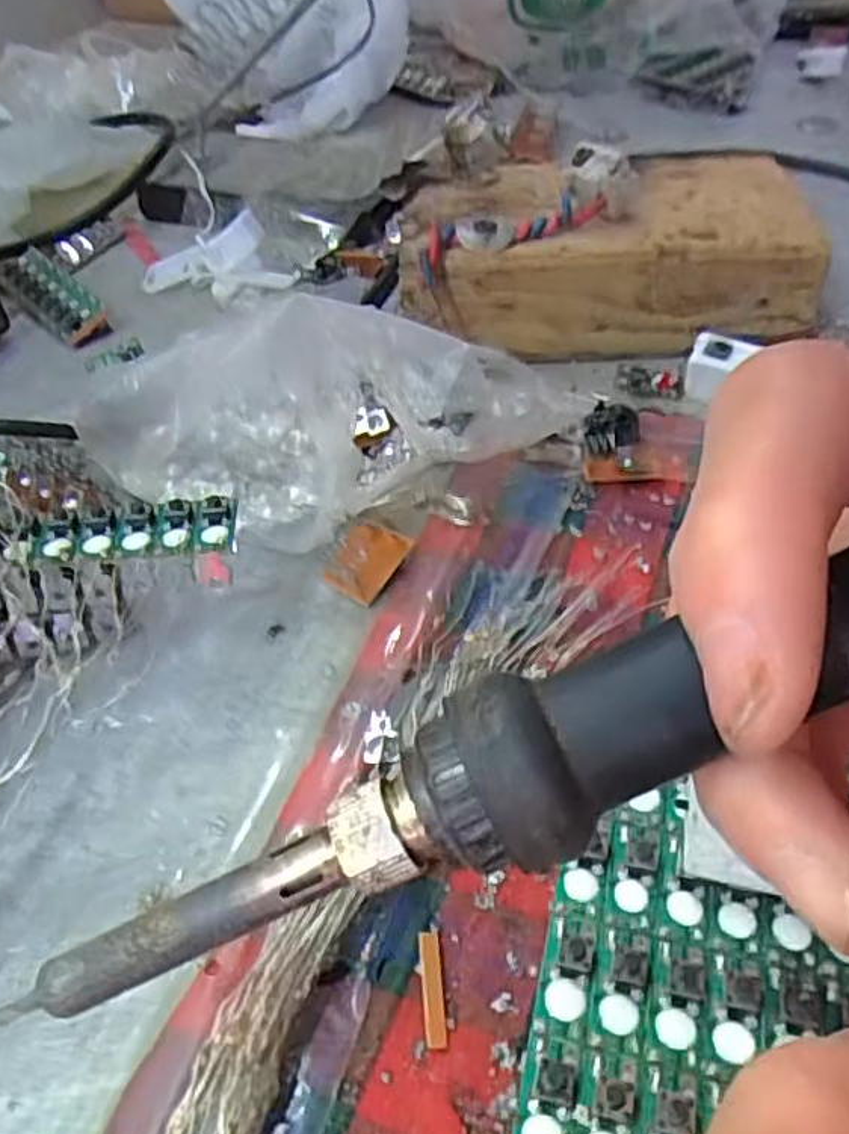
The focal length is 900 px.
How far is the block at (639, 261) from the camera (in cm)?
33.1
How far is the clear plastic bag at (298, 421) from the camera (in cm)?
26.7
